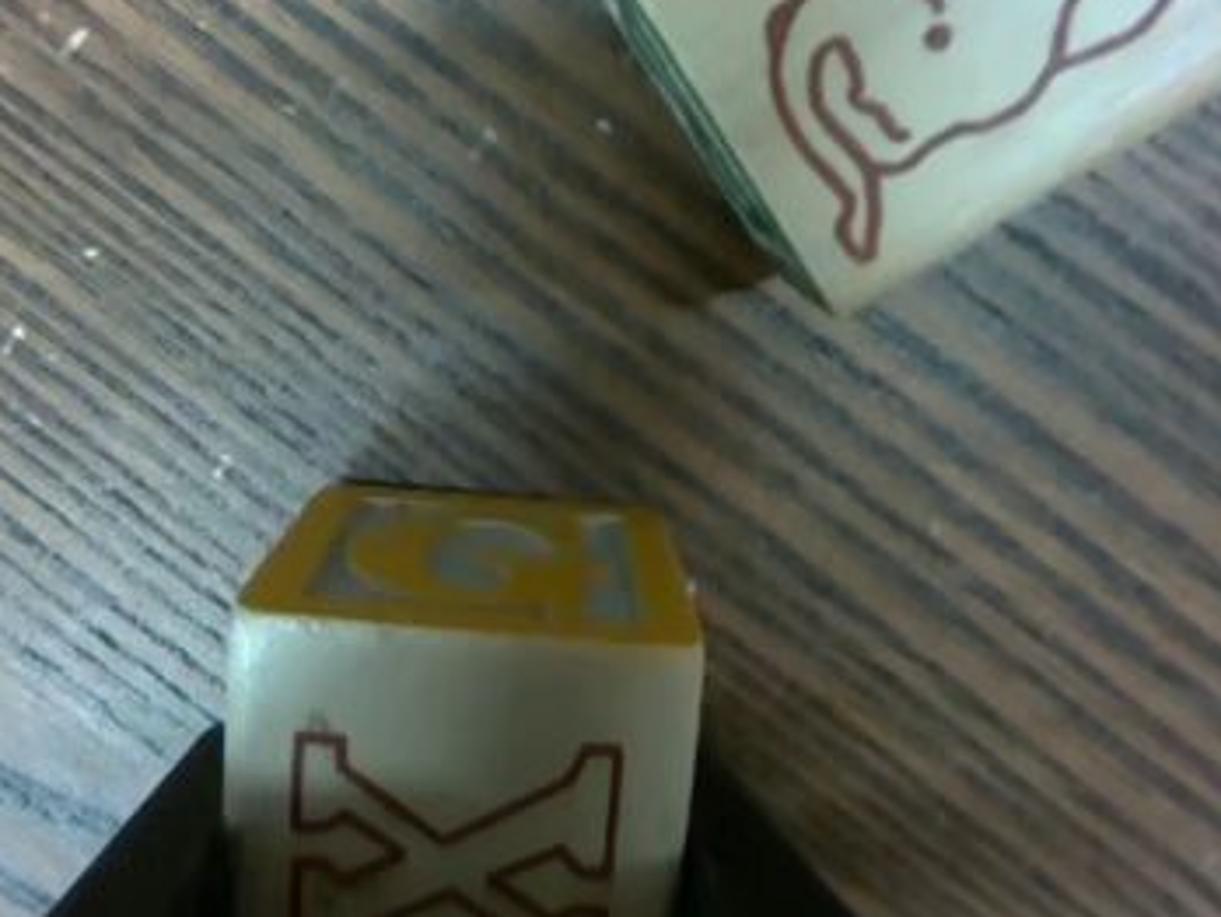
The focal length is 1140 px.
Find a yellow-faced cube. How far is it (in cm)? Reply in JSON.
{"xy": [463, 701], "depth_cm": 7.3}
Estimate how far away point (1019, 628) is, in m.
0.096
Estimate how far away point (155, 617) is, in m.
0.106
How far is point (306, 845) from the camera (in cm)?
7.5
